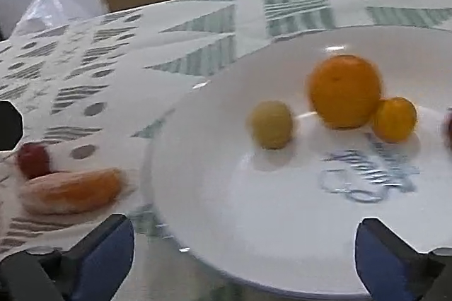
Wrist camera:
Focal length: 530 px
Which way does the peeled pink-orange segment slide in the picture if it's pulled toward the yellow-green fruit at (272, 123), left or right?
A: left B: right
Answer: B: right
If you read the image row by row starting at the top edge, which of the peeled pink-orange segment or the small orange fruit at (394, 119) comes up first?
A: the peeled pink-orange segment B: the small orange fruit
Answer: B: the small orange fruit
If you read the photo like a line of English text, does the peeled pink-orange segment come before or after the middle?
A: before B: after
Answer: A: before
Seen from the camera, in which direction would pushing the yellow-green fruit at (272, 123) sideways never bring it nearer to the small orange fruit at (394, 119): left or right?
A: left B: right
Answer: A: left
